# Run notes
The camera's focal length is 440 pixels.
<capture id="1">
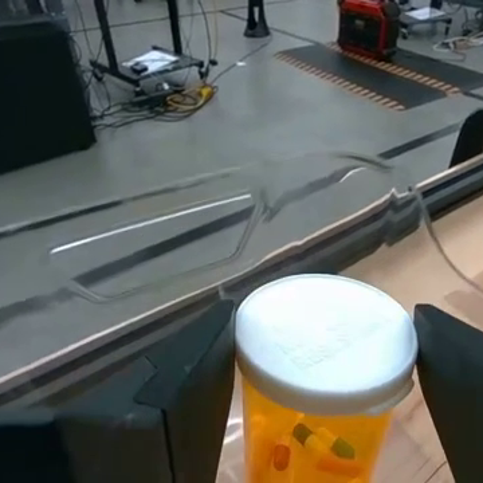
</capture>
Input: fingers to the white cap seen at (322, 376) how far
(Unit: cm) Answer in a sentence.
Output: It's 2.2 cm.
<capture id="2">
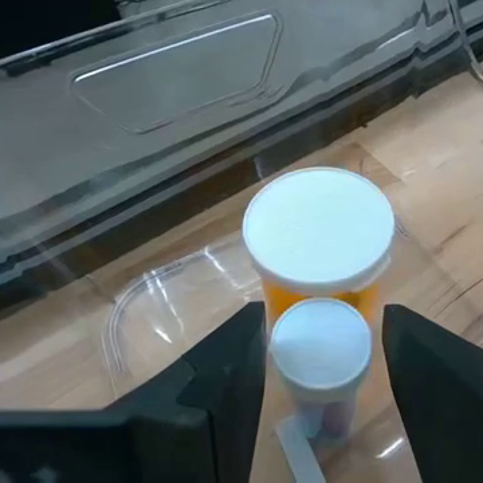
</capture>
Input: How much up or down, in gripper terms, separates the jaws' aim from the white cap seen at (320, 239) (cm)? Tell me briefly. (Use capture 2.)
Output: Looks like 1.5 cm up.
